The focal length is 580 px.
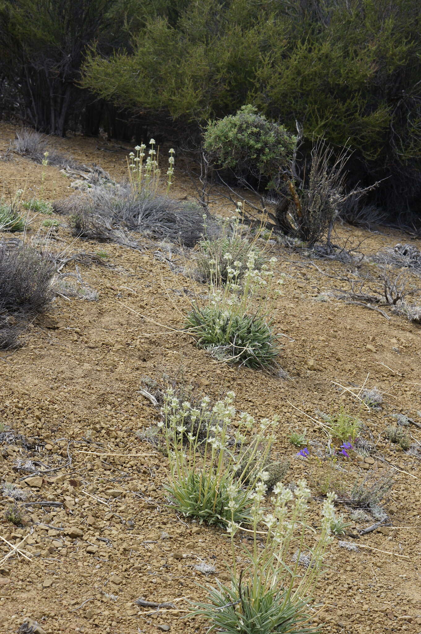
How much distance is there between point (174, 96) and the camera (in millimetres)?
8641

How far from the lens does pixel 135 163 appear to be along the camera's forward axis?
30.8ft

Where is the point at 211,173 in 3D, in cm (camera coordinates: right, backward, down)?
(1, -788, -193)

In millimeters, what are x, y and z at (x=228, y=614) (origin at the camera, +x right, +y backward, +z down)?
(59, -1928, 981)

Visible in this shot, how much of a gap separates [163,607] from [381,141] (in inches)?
323

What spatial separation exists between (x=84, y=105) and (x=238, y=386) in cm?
803

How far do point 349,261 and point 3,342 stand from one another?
4.34 m

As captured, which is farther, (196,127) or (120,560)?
(196,127)

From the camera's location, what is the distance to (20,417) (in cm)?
282

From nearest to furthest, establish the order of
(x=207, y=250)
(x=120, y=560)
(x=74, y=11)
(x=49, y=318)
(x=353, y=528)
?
(x=120, y=560)
(x=353, y=528)
(x=49, y=318)
(x=207, y=250)
(x=74, y=11)

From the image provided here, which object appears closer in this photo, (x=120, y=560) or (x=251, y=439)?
(x=120, y=560)

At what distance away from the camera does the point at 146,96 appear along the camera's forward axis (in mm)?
8719

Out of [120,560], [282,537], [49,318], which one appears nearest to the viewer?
[282,537]

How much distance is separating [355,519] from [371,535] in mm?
105

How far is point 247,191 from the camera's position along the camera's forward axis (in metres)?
9.40

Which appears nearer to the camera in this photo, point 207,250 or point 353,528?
point 353,528

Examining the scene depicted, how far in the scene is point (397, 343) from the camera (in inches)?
186

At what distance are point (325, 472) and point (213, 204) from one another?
5.25 m

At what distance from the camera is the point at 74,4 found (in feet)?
29.9

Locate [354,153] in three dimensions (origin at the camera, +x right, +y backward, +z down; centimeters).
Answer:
(226, -915, -256)

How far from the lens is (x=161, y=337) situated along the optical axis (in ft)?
12.8

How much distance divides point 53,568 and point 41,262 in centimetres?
222

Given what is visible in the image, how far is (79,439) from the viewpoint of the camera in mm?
2832
